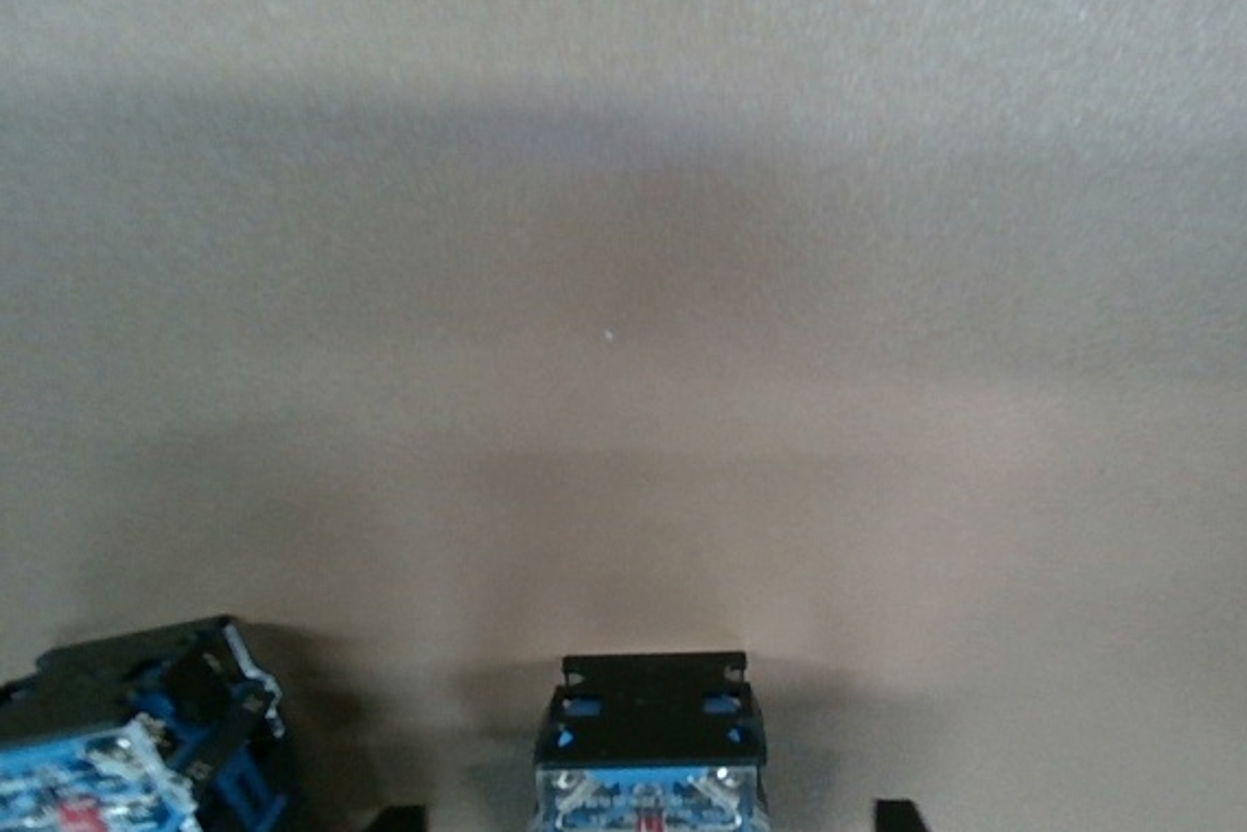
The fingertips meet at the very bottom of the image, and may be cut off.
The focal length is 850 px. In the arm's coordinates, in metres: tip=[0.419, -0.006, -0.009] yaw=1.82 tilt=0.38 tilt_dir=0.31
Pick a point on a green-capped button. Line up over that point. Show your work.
Green-capped button: pixel (650, 817)
Spot straight below the gripper: (653, 829)
Gap right in the image ≈ 0.001 m
Gap up in the image ≈ 0.030 m
Image right, in the arm's axes = (cos(yaw), sin(yaw)) = (cos(1.82), sin(1.82)) = (-0.247, 0.969)
Image up, in the arm's axes = (-sin(yaw), cos(yaw)) = (-0.969, -0.247)
Move = gap right × image right + gap up × image up = 0.001 × (-0.247, 0.969) + 0.030 × (-0.969, -0.247) = (-0.029, -0.006) m
New position = tip + move = (0.419, -0.006) + (-0.029, -0.006) = (0.390, -0.012) m
Length of the move = √((-0.029)² + (-0.006)²) = 0.030 m
Already lined up (within 0.02 m)? 0.030 ≥ 0.02, so no
